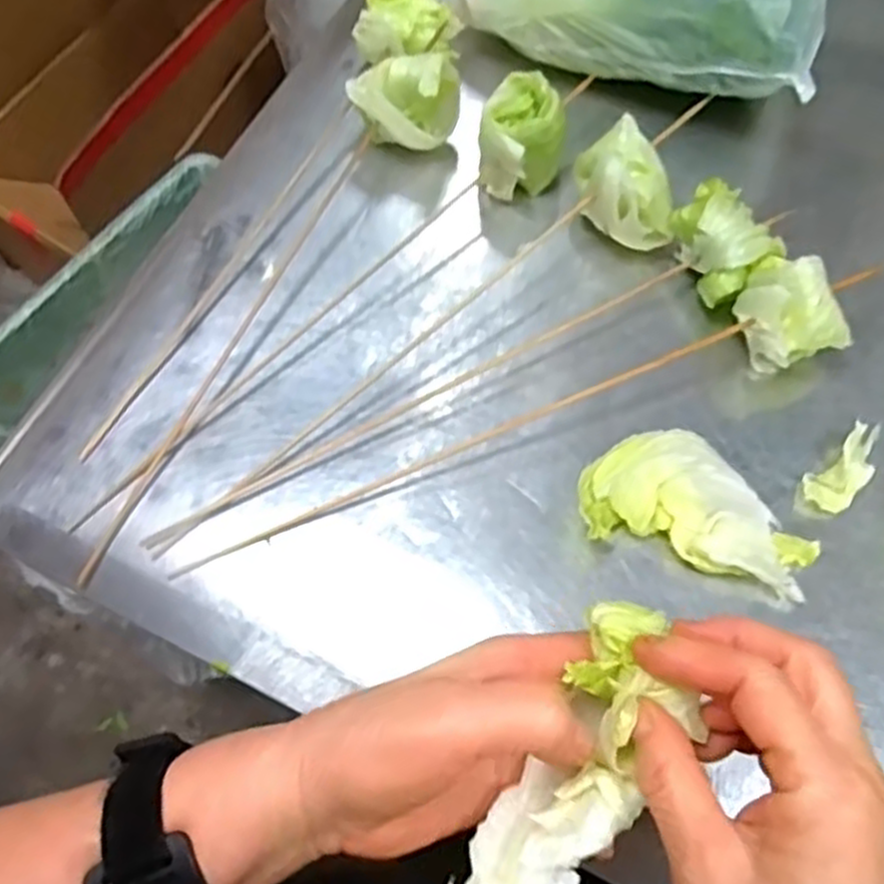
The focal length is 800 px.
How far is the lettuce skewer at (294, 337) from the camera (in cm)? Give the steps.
Opposite edges: (72, 530), (590, 79)
Real size ≈ 37.5 cm
Size in the image = √((590 − 72)² + (530 − 79)²) = 687 px
Distance from the camera = focal length × real size ÷ size in the image = 800 × 37.5 ÷ 687 = 43.7 cm
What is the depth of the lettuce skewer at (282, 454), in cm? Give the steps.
Opposite edges: (166, 547), (709, 94)
Real size ≈ 37.6 cm
Size in the image = √((709 − 166)² + (547 − 94)²) = 707 px
Distance from the camera = focal length × real size ÷ size in the image = 800 × 37.6 ÷ 707 = 42.5 cm
